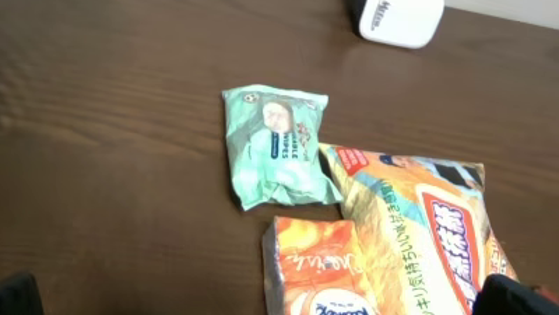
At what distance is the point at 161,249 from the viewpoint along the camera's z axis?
259 mm

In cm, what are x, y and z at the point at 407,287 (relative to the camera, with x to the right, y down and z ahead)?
(6.4, 6.5, 23.4)

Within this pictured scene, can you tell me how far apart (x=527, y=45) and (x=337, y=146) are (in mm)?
436

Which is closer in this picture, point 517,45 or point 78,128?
point 78,128

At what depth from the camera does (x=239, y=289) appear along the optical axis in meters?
0.256

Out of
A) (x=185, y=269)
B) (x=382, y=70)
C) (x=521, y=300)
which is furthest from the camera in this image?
(x=382, y=70)

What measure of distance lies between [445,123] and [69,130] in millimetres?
325

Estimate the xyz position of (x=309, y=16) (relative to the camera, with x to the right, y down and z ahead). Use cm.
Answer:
(3.3, -16.0, 51.2)

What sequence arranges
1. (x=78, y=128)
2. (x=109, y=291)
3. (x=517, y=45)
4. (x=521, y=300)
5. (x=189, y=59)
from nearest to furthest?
(x=521, y=300) < (x=109, y=291) < (x=78, y=128) < (x=189, y=59) < (x=517, y=45)

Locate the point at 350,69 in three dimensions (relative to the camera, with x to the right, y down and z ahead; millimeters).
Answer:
(70, -88, 454)

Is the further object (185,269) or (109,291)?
(185,269)

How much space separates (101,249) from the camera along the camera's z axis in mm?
248

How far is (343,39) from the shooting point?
49.3 centimetres

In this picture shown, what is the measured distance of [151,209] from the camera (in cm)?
27.6

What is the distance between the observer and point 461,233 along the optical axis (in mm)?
260

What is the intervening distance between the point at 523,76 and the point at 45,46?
52.0 centimetres

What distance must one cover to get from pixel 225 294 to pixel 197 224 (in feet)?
0.156

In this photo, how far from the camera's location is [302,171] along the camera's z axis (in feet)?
0.972

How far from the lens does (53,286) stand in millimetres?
227

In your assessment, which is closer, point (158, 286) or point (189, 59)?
point (158, 286)

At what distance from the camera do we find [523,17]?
65.7cm

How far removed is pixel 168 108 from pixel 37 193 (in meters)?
0.116

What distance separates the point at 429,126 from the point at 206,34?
22.6 centimetres
